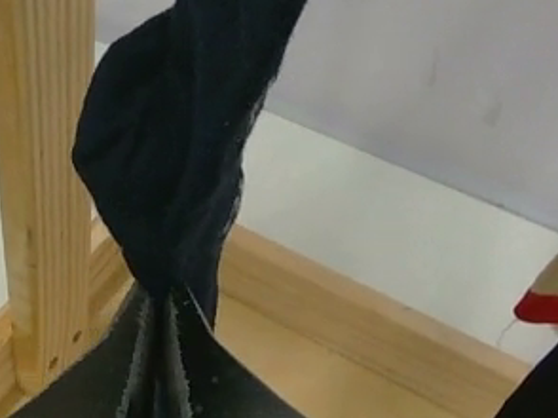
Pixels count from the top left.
Does the gap between the lens and point (x=446, y=156) exceed 25 cm?
[A] No
[B] Yes
Answer: B
distance from point (x=270, y=8) to point (x=446, y=156)?
[A] 98.5 cm
[B] 52.5 cm
Answer: B
Tell me how far it is between point (x=448, y=164) and point (x=333, y=405).
[A] 6.5 cm
[B] 12.8 cm
[C] 25.0 cm
[D] 3.3 cm
Answer: C
i need the depth for point (x=74, y=285)
[A] 36.5 cm
[B] 23.3 cm
Answer: A
